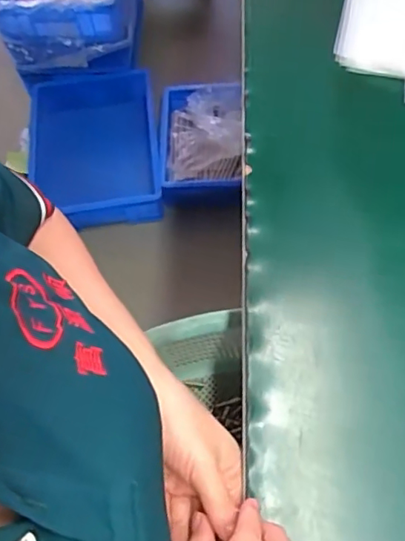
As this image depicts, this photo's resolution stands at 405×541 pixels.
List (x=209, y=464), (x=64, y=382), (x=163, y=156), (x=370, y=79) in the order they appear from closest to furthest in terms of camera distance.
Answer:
1. (x=64, y=382)
2. (x=209, y=464)
3. (x=370, y=79)
4. (x=163, y=156)

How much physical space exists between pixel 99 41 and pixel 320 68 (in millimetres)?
676

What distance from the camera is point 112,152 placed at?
1306mm

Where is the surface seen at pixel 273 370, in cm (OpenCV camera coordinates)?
(5.4, 7.6, 43.2)

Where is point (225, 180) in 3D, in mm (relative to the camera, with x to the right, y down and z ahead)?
(48, -192, 1178)

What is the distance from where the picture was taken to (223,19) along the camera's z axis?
153.5 centimetres

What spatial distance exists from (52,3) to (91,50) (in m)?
0.130

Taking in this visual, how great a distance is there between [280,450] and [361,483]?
59 millimetres

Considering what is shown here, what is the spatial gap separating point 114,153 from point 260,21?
0.693m

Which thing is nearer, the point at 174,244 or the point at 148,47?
the point at 174,244

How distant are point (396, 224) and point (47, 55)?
3.156ft

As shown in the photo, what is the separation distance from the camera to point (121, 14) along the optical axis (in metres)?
1.132

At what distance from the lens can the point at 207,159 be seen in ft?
3.989

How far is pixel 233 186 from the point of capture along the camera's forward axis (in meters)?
1.170

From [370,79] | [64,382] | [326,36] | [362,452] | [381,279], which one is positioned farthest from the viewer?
[326,36]

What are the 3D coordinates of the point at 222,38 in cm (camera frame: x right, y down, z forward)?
(5.9, -67.7, 158.3)

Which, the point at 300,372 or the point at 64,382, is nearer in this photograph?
the point at 64,382

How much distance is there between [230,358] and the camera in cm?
54.7

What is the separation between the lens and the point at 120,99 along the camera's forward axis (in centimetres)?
132.5

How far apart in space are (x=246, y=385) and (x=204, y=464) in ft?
0.248

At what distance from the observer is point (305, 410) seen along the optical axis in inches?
16.48

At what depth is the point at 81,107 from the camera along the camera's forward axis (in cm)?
130.7

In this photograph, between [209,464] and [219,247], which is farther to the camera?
[219,247]
